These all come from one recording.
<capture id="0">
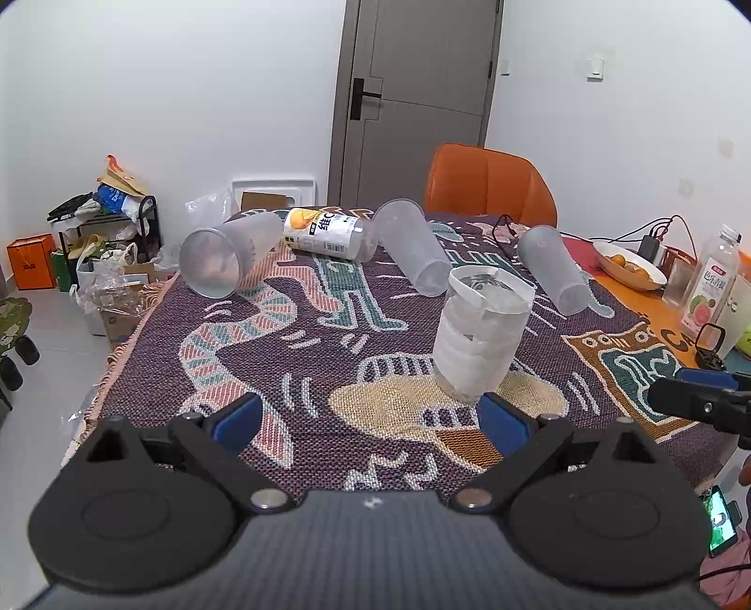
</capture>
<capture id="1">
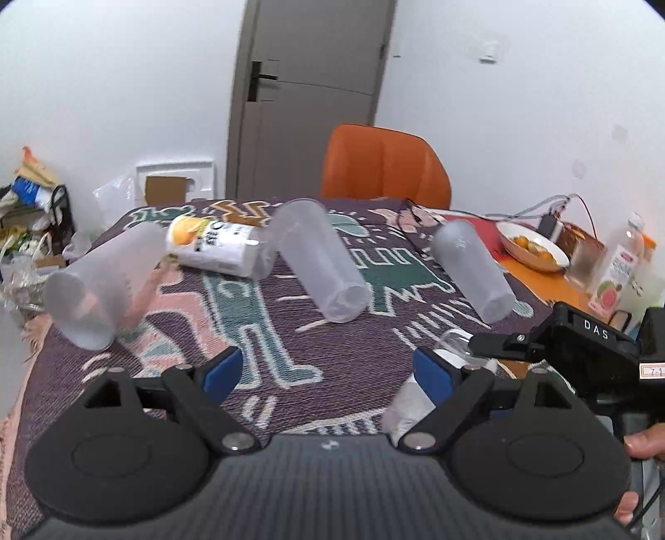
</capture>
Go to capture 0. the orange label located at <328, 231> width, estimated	59mm
